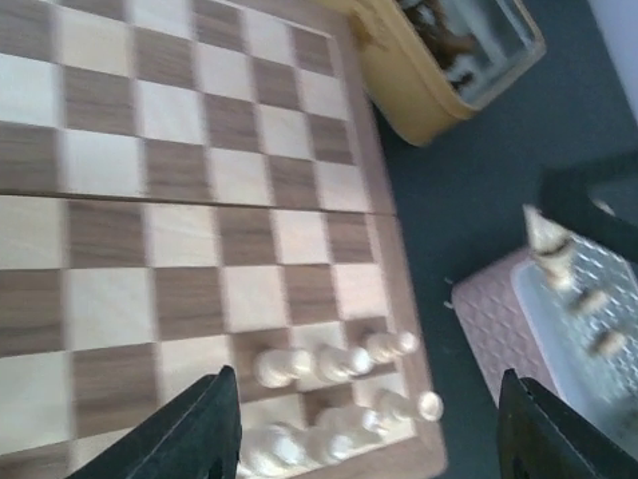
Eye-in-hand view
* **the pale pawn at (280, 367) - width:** 16 mm
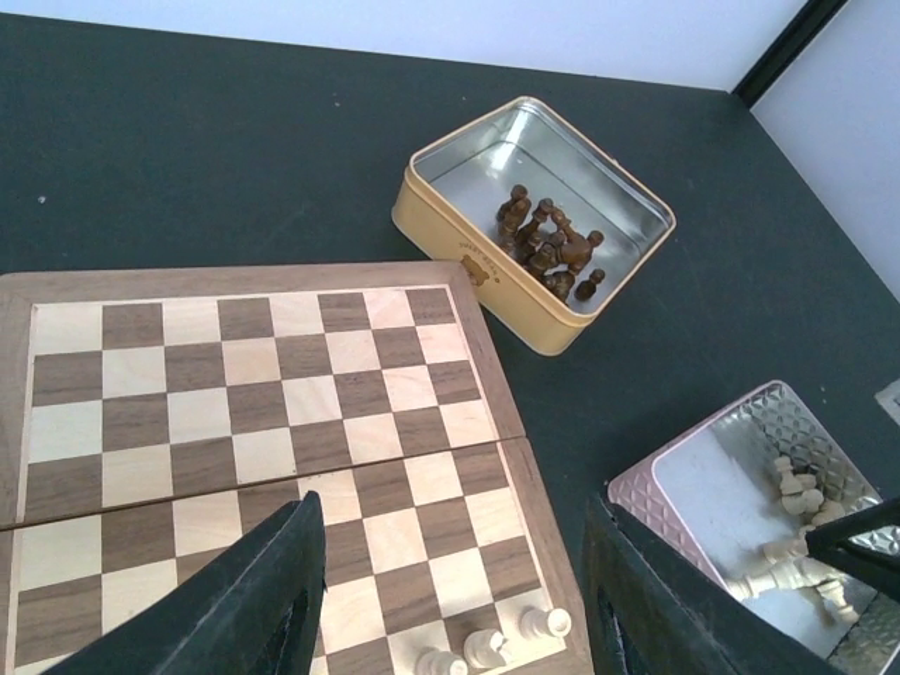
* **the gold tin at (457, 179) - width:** 200 mm
